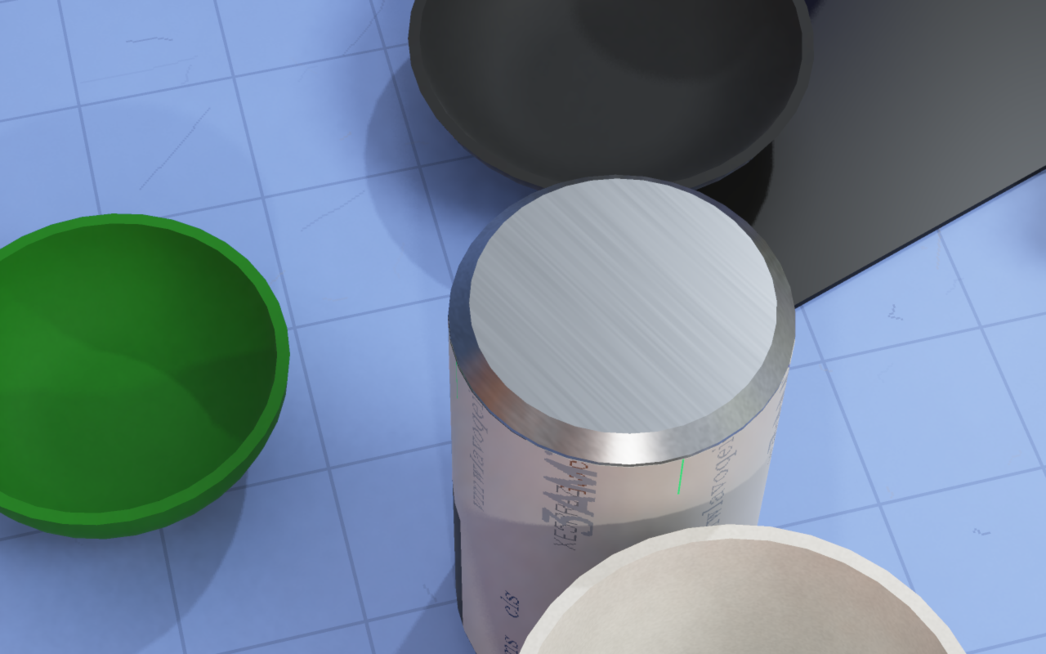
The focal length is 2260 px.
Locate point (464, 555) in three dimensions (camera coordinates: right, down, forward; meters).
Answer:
(-0.013, 0.049, 0.484)

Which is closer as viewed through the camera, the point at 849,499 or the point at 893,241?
the point at 849,499

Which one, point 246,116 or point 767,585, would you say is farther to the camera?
point 246,116

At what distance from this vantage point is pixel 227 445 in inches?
21.27

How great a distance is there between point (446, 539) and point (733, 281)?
0.14 m

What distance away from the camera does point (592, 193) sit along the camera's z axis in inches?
17.32

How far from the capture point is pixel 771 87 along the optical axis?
592 mm

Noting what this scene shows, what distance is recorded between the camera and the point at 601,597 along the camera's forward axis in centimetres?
42.3

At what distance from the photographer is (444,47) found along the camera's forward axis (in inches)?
23.52

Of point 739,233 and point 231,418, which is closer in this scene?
point 739,233

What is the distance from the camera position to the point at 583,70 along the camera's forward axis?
0.61 meters

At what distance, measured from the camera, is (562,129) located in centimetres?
59.6

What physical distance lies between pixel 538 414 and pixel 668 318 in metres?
0.03

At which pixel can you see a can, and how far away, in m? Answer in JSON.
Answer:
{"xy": [605, 387], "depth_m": 0.415}

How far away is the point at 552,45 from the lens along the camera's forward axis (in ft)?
2.01

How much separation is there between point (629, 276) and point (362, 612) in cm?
13.5

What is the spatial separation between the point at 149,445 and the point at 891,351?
0.18m

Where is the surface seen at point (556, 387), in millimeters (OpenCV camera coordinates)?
(6, 11, 415)
